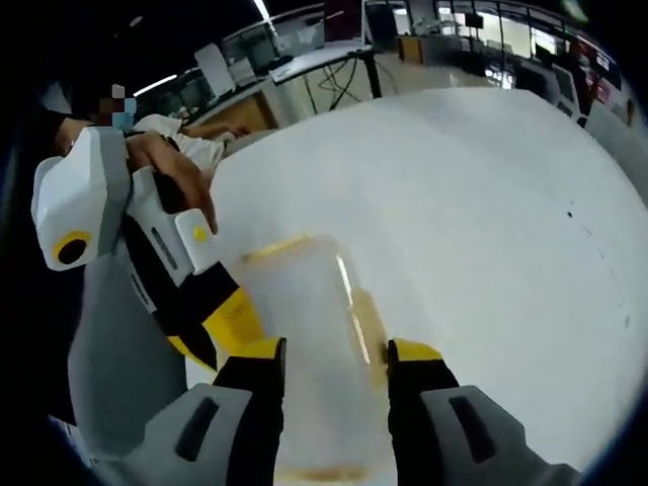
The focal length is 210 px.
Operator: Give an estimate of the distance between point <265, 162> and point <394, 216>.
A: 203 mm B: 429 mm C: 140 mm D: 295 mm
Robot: D
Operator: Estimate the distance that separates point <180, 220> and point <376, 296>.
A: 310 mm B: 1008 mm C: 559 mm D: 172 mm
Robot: D
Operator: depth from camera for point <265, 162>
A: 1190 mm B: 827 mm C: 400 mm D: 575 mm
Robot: C
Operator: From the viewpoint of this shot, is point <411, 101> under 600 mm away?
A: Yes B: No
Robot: A
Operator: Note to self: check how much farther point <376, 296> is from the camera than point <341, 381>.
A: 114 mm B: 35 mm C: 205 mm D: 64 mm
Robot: B
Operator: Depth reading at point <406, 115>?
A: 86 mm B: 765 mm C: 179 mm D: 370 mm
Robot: D
